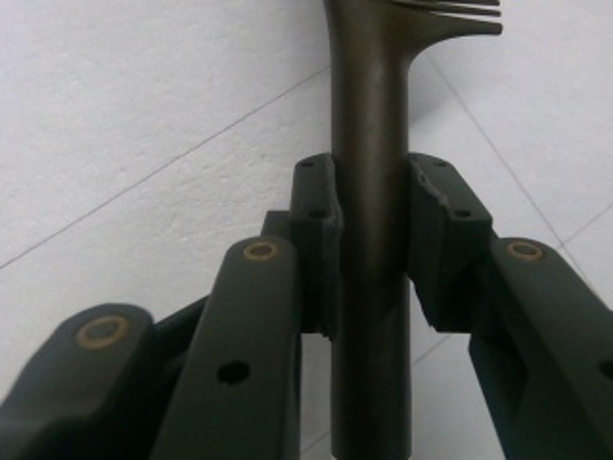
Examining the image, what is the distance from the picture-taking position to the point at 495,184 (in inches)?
5.27

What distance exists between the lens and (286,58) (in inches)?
5.36

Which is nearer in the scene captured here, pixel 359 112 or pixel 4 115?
pixel 359 112

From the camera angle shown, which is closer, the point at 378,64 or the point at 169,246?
the point at 378,64

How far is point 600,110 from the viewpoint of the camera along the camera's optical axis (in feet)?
0.452

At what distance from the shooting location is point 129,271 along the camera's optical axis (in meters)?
0.128

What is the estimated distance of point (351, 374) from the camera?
96mm

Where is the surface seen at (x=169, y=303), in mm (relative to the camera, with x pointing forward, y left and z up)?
(127, 40, -22)

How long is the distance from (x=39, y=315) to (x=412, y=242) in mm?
108

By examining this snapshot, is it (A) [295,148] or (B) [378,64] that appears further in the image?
(A) [295,148]

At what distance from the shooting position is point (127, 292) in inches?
5.02

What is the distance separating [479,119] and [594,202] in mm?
49

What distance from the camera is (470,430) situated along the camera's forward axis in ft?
0.412

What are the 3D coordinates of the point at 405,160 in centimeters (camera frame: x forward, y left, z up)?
(10.0, -2.4, 1.7)

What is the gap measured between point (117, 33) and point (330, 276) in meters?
0.109

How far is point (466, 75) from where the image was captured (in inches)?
5.41

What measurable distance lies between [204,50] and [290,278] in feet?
0.314

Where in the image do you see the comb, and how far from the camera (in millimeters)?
(370, 144), 96 millimeters
